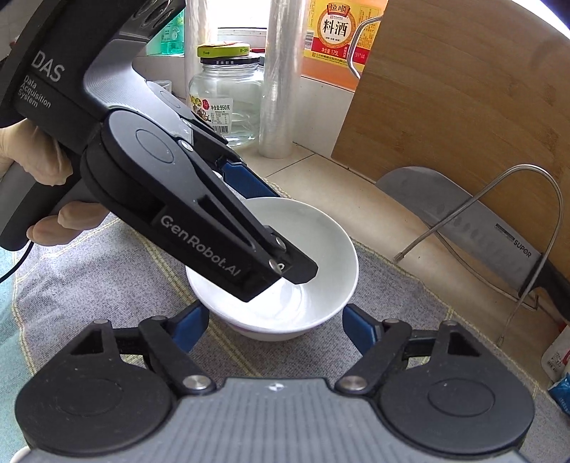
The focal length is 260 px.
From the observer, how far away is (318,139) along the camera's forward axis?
35.8cm

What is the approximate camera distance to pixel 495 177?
0.162 m

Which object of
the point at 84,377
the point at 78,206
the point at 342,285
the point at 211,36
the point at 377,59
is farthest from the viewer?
the point at 211,36

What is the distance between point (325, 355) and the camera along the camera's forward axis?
17.2cm

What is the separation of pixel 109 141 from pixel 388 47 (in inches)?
9.69

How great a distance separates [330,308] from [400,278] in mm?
116

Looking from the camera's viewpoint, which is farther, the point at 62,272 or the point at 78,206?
the point at 62,272

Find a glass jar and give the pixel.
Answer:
(228,96)

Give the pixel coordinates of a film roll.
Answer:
[281, 78]

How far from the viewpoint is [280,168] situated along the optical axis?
334 mm

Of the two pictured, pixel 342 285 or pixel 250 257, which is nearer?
pixel 250 257

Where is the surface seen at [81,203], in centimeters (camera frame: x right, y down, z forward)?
(-10.3, -2.1, 11.2)

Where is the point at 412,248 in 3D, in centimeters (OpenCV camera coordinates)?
(13.1, 0.4, 23.1)

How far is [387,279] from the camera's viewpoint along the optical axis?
0.726ft

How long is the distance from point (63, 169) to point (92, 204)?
2.9 centimetres

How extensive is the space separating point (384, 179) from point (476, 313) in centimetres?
16.4

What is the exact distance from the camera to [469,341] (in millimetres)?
66

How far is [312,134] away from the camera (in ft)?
1.177

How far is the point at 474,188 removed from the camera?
6.94 inches
